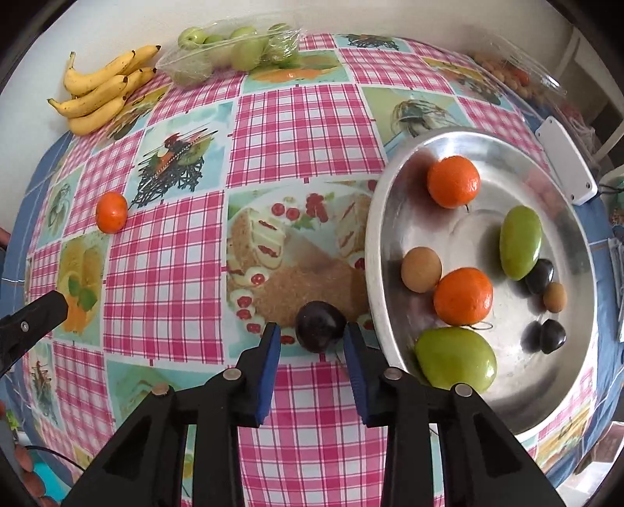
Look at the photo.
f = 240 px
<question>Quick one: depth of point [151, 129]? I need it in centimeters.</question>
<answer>The depth is 20.0 cm.</answer>
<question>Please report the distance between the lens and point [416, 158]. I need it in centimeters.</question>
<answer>13.6 cm from the camera.</answer>
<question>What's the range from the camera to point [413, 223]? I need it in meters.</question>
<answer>0.150 m, roughly.</answer>
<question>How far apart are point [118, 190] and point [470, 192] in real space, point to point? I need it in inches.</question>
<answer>My estimate is 12.3 in.</answer>
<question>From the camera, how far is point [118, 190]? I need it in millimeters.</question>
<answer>181 mm from the camera.</answer>
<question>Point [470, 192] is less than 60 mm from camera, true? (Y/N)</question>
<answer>N.</answer>
